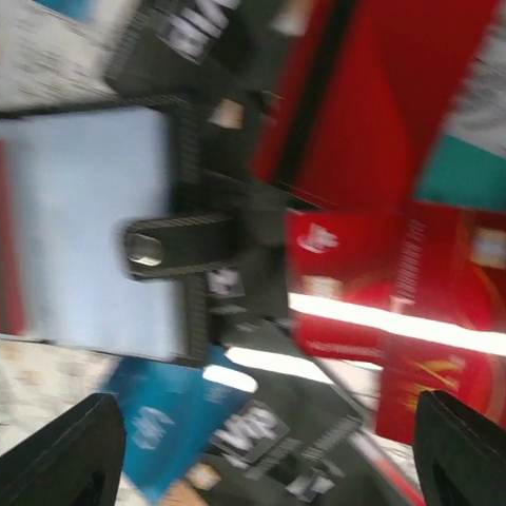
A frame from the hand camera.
Q1. A graduated filter darkens the photo progressively toward its top edge. Which of the large blue VIP card at pixel (177, 400) or the red VIP card at pixel (500, 269) gets darkened more?
[a] the large blue VIP card [b] the red VIP card
A1. b

Q2. Which side of the large blue VIP card at pixel (177, 400) is its near side to the gripper, right or left, as the camera sees it?
[a] left [b] right
A2. b

Q3. If a level laser beam moves upward across the image from its bottom, which of the large blue VIP card at pixel (177, 400) or the red VIP card at pixel (500, 269) does it cross first?
[a] the red VIP card [b] the large blue VIP card
A3. b

Q4. Someone behind the camera is looking at the large blue VIP card at pixel (177, 400). Which way should they turn their head to see the red VIP card at pixel (500, 269), right or left?
[a] left [b] right
A4. b

Q5. Does the left half of the photo contain less or more of the red VIP card at pixel (500, 269) than the right half?
[a] less [b] more
A5. a

